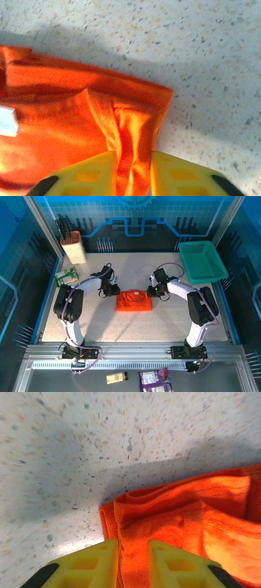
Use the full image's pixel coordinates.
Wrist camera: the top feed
<question>Determine whether the gripper is lined up with the small white label near <8, 120> to a tolerance of 4.9 centimetres. Reply YES or NO.</question>
<answer>NO</answer>
<question>I'd like the distance from the camera to the small white label near <8, 120>. Roughly is fine.</question>
<answer>10 centimetres</answer>
